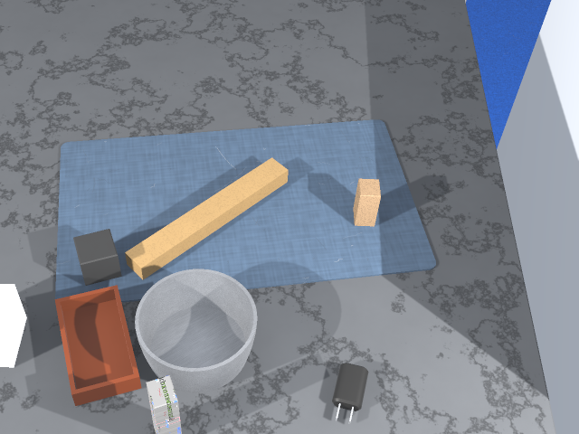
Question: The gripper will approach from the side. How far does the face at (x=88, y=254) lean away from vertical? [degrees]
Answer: 90

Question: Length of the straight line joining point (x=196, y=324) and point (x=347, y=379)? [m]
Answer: 0.166

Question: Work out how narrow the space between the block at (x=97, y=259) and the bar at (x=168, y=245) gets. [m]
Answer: 0.009

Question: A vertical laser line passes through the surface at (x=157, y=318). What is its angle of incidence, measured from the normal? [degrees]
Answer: 78

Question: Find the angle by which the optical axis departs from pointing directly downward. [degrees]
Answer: 41

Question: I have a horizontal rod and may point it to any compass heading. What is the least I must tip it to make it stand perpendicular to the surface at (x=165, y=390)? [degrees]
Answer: 90

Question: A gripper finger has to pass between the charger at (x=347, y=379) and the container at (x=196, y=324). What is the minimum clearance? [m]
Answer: 0.089

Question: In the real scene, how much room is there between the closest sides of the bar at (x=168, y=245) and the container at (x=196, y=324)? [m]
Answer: 0.047

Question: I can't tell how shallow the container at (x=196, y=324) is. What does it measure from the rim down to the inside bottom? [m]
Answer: 0.052

